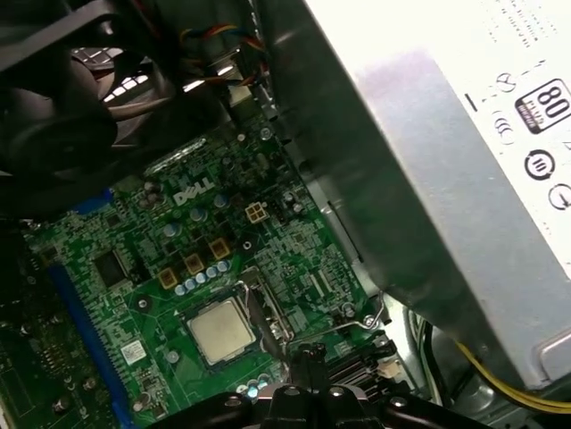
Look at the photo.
dist the point at (420, 264) to the point at (31, 258)? Give it in meters. Reply in plain English.
Answer:
Estimated: 0.213 metres.
How much distance lies between the point at (522, 332) and the point at (12, 67), point to point? Give it in meters. Reply in plain English.
Answer:
Somewhere around 0.129 metres.
i need the depth for the point at (12, 67)
Give it in meters. Reply in plain English.
Answer:
Around 0.082 metres.
What distance is there between the point at (116, 302) and the point at (401, 315)? Give it in meters. Reply in plain English.
Answer:
Around 0.181 metres.
